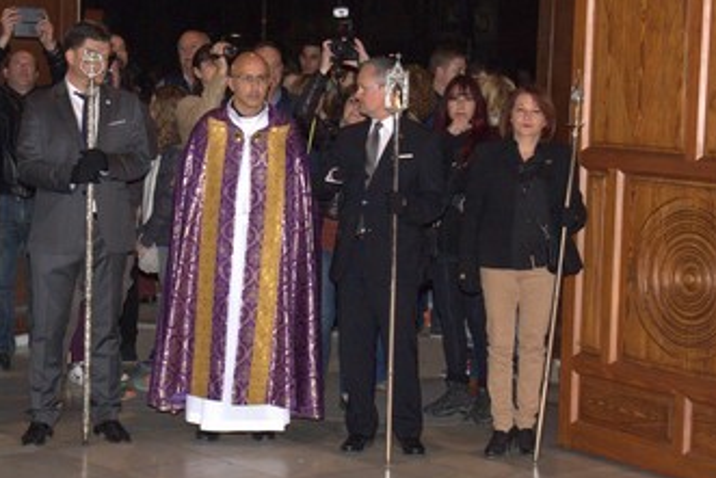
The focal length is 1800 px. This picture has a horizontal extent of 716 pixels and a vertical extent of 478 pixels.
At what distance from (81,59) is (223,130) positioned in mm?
750

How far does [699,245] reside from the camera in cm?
772

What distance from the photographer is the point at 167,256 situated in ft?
29.5

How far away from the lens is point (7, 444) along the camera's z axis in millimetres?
8185

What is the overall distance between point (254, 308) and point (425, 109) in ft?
8.70

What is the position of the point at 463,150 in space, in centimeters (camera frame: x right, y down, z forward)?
(53, -44, 898)

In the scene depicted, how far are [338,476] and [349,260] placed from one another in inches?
41.0

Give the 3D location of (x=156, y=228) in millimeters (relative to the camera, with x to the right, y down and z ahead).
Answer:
(-958, -51, 8549)

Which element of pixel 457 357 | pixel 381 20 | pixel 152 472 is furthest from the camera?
pixel 381 20

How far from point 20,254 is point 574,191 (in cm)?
363

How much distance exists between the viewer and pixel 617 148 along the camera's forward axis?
26.7 feet

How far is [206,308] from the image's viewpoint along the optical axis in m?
8.37

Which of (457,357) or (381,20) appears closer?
(457,357)

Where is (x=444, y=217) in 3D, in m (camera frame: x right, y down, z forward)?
(0.43, -0.11, 9.04)

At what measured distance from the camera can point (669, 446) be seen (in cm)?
791

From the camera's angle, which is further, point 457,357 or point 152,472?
point 457,357

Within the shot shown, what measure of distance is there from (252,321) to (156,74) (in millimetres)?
8225

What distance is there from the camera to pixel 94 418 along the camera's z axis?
8455 mm

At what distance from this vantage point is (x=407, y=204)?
800 cm

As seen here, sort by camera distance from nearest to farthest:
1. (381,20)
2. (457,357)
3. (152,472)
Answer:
1. (152,472)
2. (457,357)
3. (381,20)

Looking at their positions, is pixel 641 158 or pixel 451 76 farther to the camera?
pixel 451 76

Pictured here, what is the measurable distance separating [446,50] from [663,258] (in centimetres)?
253

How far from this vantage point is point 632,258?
26.5ft
